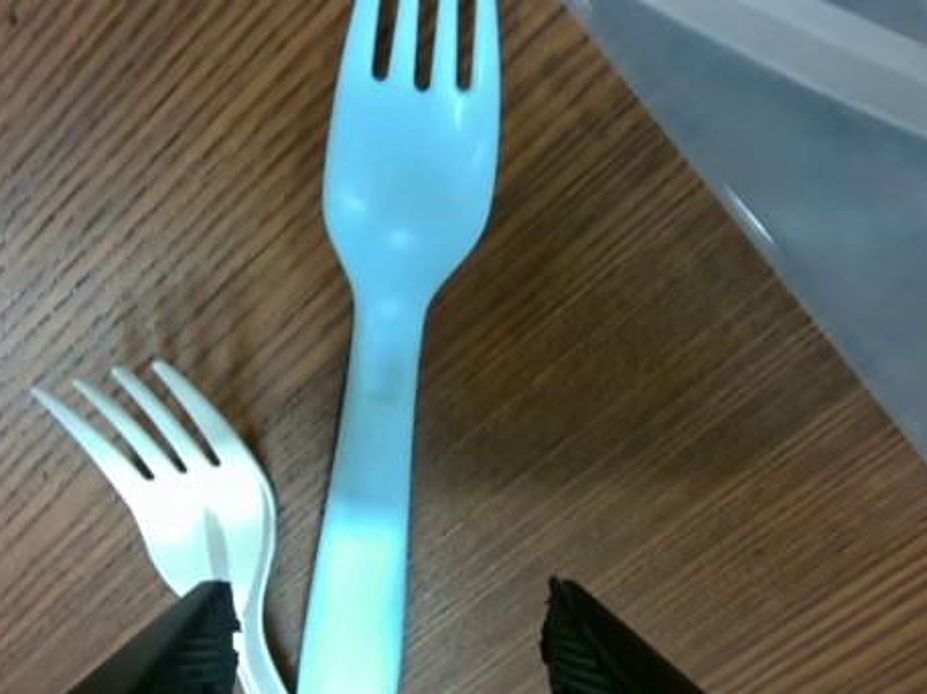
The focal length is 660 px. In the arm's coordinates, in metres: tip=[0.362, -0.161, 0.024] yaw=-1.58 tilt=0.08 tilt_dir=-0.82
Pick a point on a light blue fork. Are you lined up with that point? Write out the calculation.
Light blue fork: at (412, 139)
Where the gripper would land: (384, 474)
Error right in the image ≈ 0.003 m
Error up in the image ≈ 0.061 m
Image right, in the arm's axes = (cos(yaw), sin(yaw)) = (cos(-1.58), sin(-1.58)) = (-0.009, -1.000)
Image up, in the arm's axes = (-sin(yaw), cos(yaw)) = (1.000, -0.009)
Move = error right × image right + error up × image up = 0.003 × (-0.009, -1.000) + 0.061 × (1.000, -0.009) = (0.061, -0.004) m
Goal = tip + move = (0.362, -0.161) + (0.061, -0.004) = (0.423, -0.165) m
Length of the move = √(0.061² + (-0.004)²) = 0.061 m
Lined up (within 0.02 m)? 0.061 ≥ 0.02, so no
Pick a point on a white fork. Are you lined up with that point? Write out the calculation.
White fork: at (201, 508)
Where the gripper would land: (384, 474)
Error right in the image ≈ -0.035 m
Error up in the image ≈ -0.007 m
Image right, in the arm's axes = (cos(yaw), sin(yaw)) = (cos(-1.58), sin(-1.58)) = (-0.009, -1.000)
Image up, in the arm's axes = (-sin(yaw), cos(yaw)) = (1.000, -0.009)
Move = error right × image right + error up × image up = -0.035 × (-0.009, -1.000) + (-0.007) × (1.000, -0.009) = (-0.007, 0.035) m
Goal = tip + move = (0.362, -0.161) + (-0.007, 0.035) = (0.355, -0.126) m
Length of the move = √((-0.007)² + 0.035²) = 0.036 m
Lined up (within 0.02 m)? 0.036 ≥ 0.02, so no
